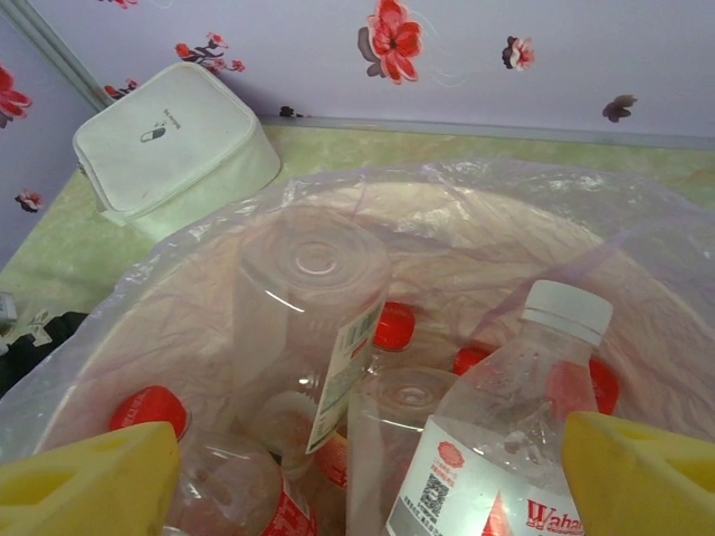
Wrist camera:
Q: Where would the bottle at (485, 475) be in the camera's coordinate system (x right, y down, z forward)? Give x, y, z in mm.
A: [45, 74, 154]
